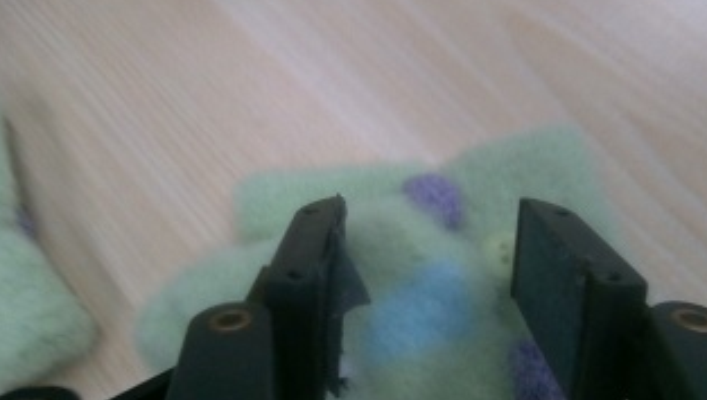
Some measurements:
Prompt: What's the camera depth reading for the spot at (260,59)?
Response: Approximately 15.8 centimeters.

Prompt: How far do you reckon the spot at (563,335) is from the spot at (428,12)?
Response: Approximately 12.0 centimeters.

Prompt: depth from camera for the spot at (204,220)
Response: Approximately 14.0 centimeters.

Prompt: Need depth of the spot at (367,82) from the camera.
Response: Approximately 15.2 centimeters.

